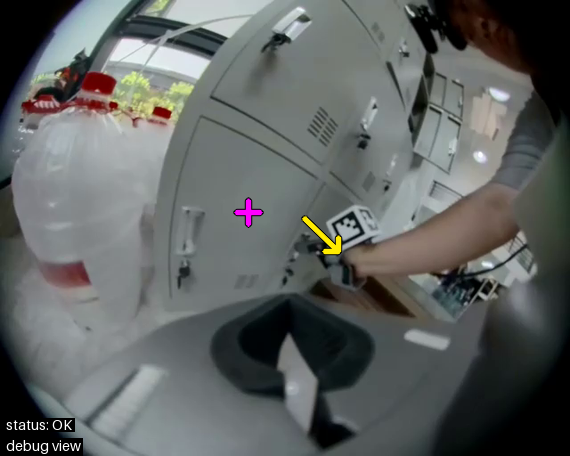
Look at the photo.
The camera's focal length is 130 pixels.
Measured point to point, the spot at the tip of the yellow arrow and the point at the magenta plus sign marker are 0.197 meters apart.
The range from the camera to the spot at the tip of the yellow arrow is 0.246 meters.
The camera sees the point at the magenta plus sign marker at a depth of 0.273 meters.
